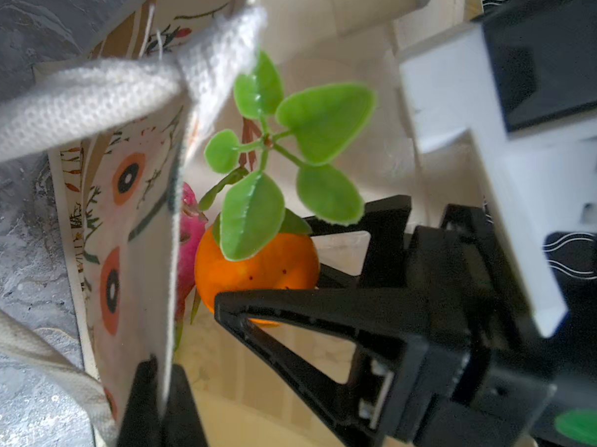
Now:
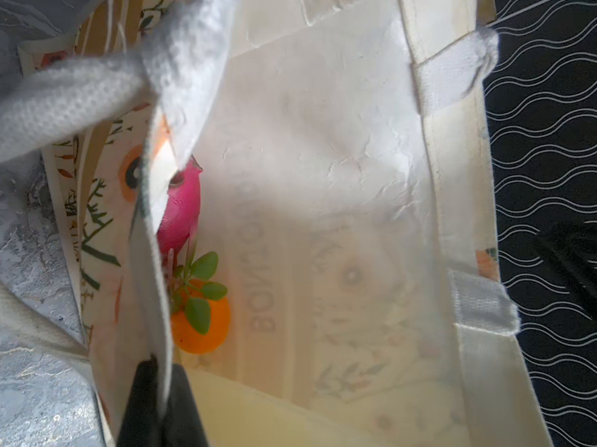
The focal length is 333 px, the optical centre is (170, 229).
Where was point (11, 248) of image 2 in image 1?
[17, 233]
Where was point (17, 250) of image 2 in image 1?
[22, 235]
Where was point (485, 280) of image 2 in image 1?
moved
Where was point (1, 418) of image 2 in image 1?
[2, 394]
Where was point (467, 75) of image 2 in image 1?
moved
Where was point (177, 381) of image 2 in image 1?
on the gripper
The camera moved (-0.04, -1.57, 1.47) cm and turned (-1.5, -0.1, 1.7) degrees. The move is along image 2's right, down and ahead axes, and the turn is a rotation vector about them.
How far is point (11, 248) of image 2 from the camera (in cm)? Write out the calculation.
Match in image 1: (17, 233)
Lens distortion: small
Without the rotation = (17, 233) rotated by (1.5, 0.1, -1.7) degrees = (18, 229)
Shift in y = 229 − 248 = -19 px
Pixels from centre = 229 − 229 = 0 px
Depth = (focal length × move down − pixels from centre × move ahead) / shift = (333 × (-1.57) − 0 × 1.47) / (-19) = (-522.81 − 0) / (-19) = -522.81 / (-19) = 27.5 cm
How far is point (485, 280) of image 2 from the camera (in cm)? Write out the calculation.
Match in image 1: it moved, so can't triangulate
Depth by eye ≈ 22.3 cm
